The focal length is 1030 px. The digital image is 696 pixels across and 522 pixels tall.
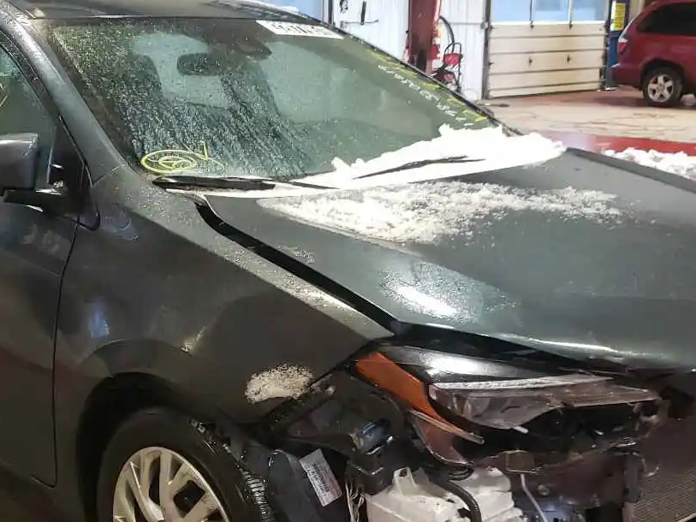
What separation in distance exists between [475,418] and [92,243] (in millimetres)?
948

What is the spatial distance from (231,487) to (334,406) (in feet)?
0.94

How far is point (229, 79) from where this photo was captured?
2.75 meters

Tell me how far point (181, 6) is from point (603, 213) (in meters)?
1.38

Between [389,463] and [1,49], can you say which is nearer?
[389,463]

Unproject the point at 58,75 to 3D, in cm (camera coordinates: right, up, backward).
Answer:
(-70, 44, -247)

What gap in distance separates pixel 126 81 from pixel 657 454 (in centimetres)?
149

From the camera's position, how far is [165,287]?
2.08 m

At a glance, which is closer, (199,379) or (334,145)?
(199,379)

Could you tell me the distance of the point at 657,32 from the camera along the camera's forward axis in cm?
1630

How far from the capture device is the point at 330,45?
3.21 m

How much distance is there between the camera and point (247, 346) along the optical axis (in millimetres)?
1935

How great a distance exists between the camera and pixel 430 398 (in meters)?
1.78

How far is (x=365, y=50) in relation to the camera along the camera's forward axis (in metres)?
3.36

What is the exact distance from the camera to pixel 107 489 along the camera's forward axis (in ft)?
7.58

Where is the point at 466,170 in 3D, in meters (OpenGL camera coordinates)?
(0.29, 0.23, -2.66)

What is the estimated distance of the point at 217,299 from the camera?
1992 mm

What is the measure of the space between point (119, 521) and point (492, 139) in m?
1.52

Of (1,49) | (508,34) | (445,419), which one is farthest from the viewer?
(508,34)

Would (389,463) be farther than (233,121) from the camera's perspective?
No

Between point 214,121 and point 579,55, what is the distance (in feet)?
60.7

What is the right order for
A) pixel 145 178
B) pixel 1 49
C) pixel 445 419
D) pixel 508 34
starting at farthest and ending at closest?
1. pixel 508 34
2. pixel 1 49
3. pixel 145 178
4. pixel 445 419

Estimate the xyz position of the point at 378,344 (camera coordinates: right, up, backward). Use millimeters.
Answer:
(54, -148, -1827)
